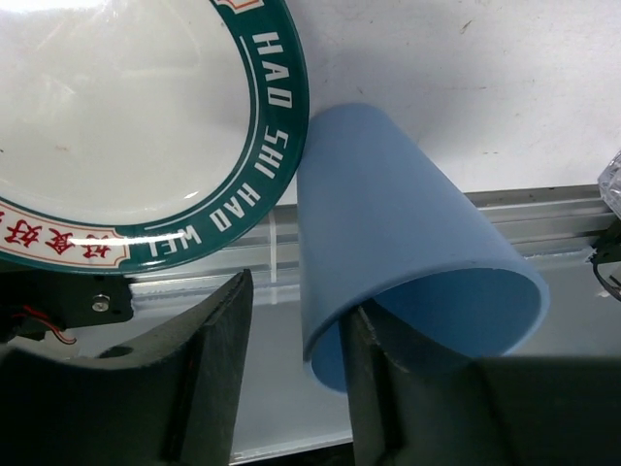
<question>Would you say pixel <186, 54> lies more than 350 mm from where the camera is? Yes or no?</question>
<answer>no</answer>
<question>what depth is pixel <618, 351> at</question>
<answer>about 612 mm</answer>
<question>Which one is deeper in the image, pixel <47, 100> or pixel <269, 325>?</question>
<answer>pixel <269, 325></answer>
